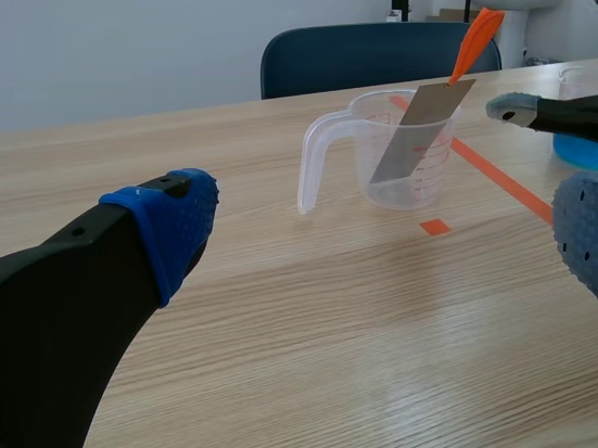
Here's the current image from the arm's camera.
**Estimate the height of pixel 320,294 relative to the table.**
It's 0 mm up.

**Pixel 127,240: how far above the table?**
It's 160 mm up.

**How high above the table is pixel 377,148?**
Its height is 66 mm.

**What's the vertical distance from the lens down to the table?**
The camera is at 209 mm.

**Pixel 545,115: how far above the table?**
Its height is 122 mm.

